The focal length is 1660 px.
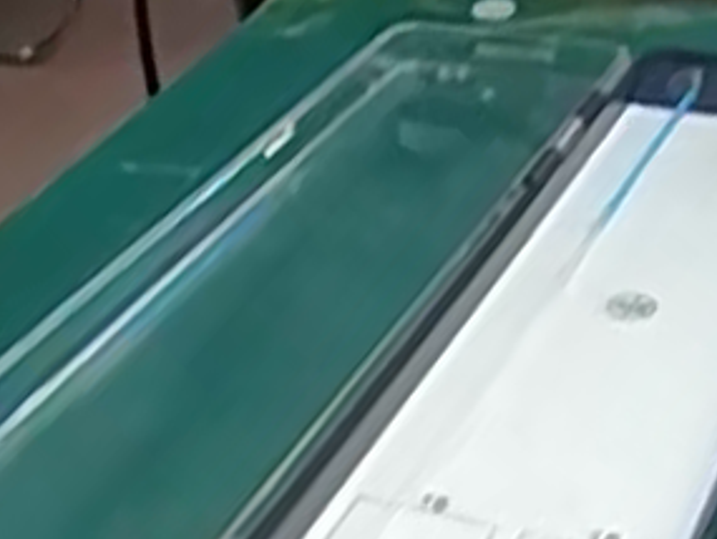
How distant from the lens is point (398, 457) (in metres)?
0.233

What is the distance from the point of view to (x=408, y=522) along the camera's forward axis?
22.3 centimetres

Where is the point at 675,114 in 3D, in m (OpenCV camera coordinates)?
(0.063, -0.031, 0.335)

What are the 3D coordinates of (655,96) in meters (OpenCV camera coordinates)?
(0.061, -0.035, 0.341)

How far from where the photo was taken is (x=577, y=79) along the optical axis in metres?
0.360

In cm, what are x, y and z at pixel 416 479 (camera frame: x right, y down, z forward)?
(0.8, 2.9, 22.9)

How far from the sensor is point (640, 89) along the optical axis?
13.47 inches

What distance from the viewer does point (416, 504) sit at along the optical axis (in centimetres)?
22.5

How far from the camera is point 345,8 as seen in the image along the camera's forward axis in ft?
1.342

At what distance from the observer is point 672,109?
336mm

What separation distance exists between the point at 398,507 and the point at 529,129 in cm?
16.4

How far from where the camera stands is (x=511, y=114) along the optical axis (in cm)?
37.6

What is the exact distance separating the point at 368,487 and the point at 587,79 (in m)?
0.156

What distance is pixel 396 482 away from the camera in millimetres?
228
